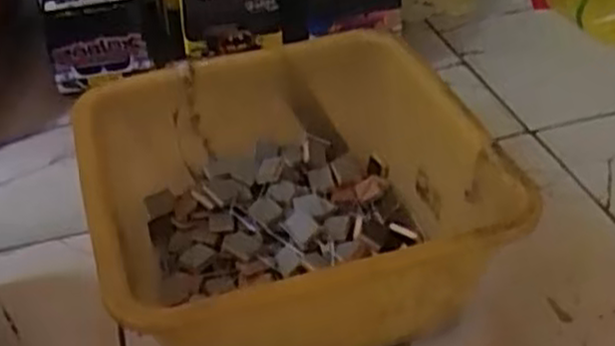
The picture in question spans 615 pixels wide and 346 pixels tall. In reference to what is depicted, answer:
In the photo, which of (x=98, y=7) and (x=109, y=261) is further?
(x=98, y=7)

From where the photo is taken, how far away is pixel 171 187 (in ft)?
2.114

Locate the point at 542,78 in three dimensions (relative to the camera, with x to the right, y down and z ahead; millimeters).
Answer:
(239, -96, 803)

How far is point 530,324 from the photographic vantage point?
560mm

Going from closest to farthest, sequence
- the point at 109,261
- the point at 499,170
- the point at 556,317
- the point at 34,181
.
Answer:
the point at 109,261, the point at 499,170, the point at 556,317, the point at 34,181

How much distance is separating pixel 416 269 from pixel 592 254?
20.8 centimetres

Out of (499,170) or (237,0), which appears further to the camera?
(237,0)

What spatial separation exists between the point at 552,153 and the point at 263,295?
37.8cm

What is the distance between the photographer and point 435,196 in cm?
59.3

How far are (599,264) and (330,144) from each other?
23.0cm

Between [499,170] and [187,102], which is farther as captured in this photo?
[187,102]

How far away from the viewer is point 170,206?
0.642 m

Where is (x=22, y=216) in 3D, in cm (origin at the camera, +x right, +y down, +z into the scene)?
(-24.7, 3.8, 68.7)

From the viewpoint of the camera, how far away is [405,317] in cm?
51.4

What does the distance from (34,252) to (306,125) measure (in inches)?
9.74

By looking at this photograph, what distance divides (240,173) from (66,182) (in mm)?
178

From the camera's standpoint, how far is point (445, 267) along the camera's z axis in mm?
475

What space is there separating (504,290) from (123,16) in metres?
0.466

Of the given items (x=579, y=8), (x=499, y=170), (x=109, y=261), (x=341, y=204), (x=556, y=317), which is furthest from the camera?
(x=579, y=8)

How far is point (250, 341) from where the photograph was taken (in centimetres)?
46.1

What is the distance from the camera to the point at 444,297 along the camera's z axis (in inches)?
20.14

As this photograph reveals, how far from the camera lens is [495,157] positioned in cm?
51.0

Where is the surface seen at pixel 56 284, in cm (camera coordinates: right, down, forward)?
(-19.2, 8.5, 61.0)
